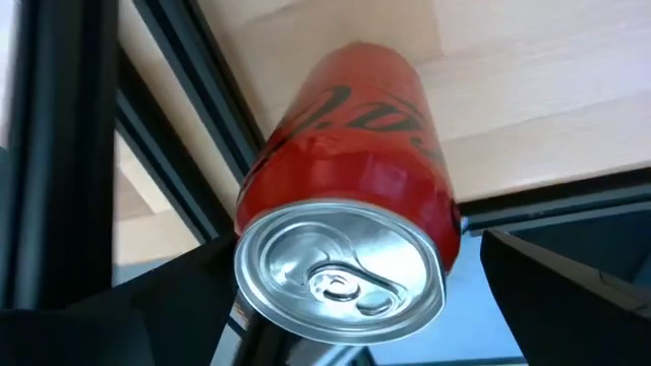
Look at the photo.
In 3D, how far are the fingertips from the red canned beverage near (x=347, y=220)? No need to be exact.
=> 3 centimeters in a straight line.
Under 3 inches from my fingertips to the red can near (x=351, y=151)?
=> Yep.
